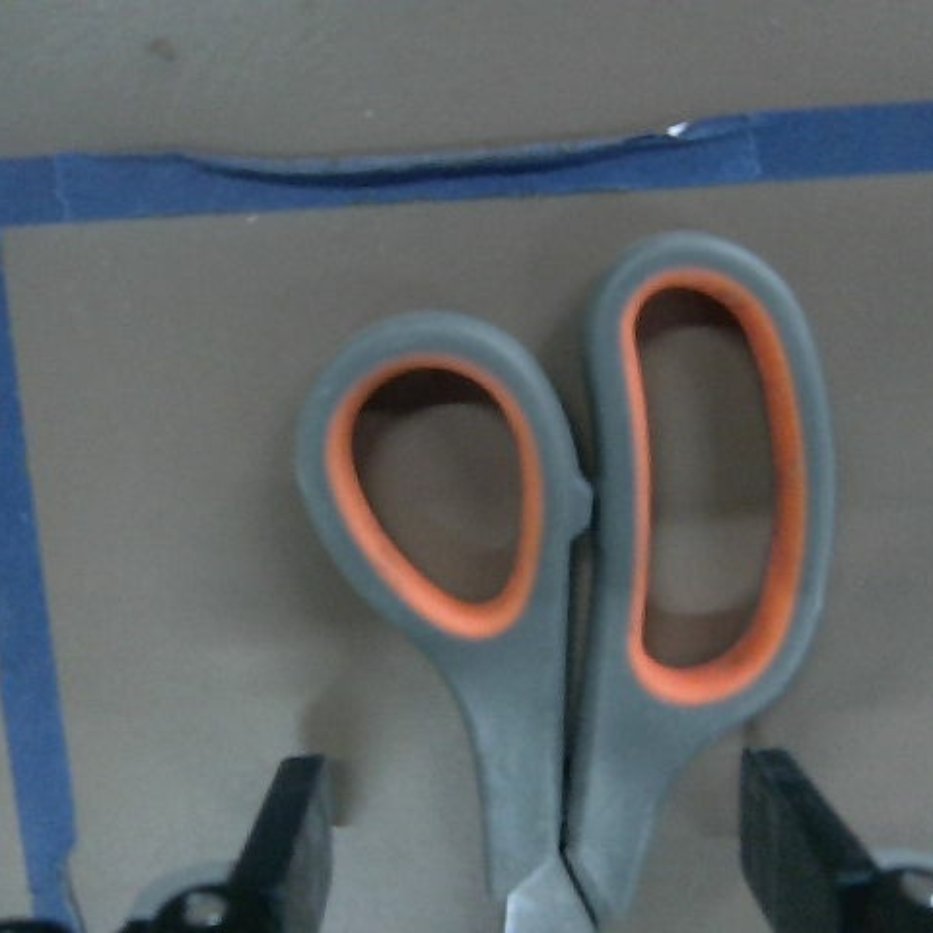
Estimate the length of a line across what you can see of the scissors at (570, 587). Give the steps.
True size: about 6.9 cm
Endpoints: (429, 654), (832, 464)
Size in the image = sqrt((832 - 429)^2 + (654 - 464)^2) = 446 px
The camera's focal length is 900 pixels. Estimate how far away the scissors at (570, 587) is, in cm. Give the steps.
Distance = focal length * true size / size in the image = 900 * 6.9 / 446 = 13.9 cm
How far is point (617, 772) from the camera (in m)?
0.14
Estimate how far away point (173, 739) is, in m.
0.15
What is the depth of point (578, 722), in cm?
14.2
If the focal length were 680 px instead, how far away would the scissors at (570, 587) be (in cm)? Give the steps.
Distance = focal length * true size / size in the image = 680 * 6.9 / 446 = 10.5 cm
